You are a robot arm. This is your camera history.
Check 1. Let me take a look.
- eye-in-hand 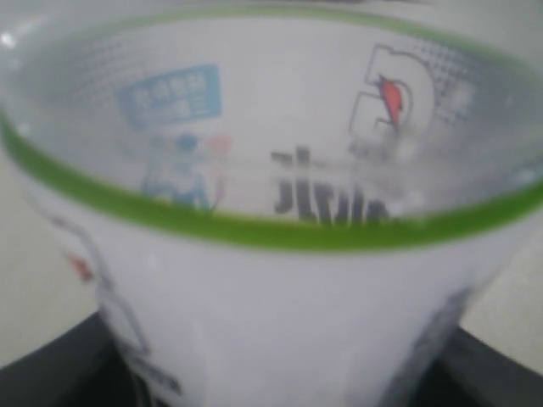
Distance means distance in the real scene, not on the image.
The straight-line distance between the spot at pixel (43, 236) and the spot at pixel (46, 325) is 8.3 cm.
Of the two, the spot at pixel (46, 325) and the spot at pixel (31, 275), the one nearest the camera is the spot at pixel (46, 325).
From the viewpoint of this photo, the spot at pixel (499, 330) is 17.9 cm away.
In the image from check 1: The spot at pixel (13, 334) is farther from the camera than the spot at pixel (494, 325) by 3.7 cm.
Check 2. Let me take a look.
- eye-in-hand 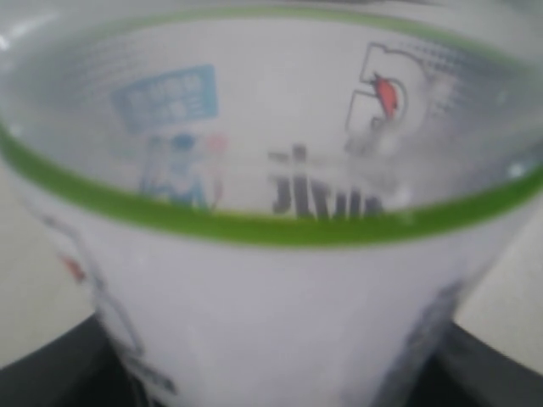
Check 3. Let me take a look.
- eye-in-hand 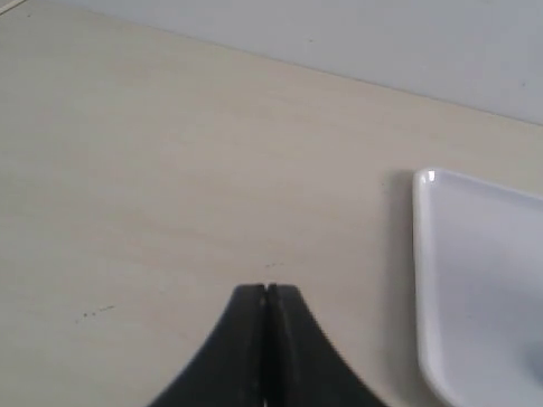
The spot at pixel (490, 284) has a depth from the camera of 42.4 cm.
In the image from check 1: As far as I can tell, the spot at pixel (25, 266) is 26.1 cm from the camera.
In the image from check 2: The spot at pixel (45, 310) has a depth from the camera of 21.8 cm.
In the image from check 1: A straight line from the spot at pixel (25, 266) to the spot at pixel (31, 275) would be 1.2 cm long.
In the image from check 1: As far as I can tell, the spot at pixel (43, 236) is 28.4 cm from the camera.
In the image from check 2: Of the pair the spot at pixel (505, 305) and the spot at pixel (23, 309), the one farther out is the spot at pixel (23, 309).
